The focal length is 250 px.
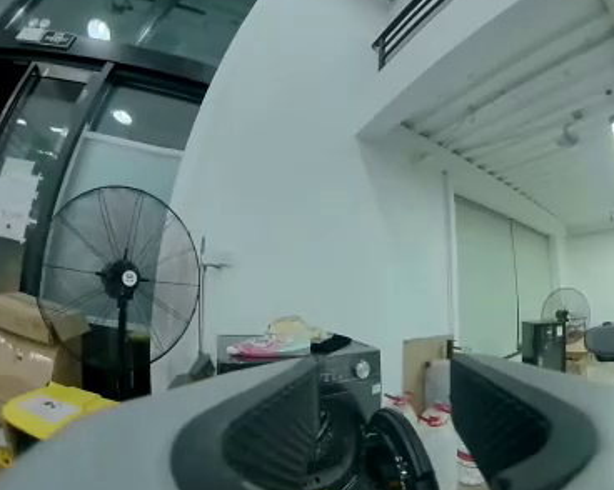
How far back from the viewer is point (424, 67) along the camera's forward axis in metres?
1.209

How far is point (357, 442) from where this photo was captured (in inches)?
32.64

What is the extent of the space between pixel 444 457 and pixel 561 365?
6.696 feet

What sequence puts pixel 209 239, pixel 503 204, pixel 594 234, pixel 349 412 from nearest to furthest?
pixel 349 412, pixel 209 239, pixel 503 204, pixel 594 234

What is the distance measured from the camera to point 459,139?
2046 mm

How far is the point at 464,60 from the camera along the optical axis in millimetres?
1052

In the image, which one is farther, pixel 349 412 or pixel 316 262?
pixel 316 262

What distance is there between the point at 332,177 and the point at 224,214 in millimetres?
812

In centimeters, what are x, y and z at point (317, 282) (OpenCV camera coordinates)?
(6.8, 25.0, 168.8)

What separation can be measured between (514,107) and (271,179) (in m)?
2.034

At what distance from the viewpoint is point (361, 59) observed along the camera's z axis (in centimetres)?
216.4

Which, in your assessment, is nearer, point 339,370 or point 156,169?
point 339,370

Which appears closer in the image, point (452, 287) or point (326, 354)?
point (326, 354)

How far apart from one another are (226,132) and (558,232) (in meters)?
5.859

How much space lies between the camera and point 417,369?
1.821 meters

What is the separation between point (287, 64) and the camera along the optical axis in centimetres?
185.1

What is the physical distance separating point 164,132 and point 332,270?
1.654m

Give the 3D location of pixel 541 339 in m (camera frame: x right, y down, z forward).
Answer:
(2.322, 1.032, 1.771)

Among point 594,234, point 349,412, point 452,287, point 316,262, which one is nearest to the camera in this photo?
point 349,412

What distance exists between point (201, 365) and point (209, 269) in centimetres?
52.3

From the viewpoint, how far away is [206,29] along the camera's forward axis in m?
2.072

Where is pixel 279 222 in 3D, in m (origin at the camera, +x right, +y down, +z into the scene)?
(-0.179, -0.144, 1.661)

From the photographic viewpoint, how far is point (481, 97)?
4.852 ft
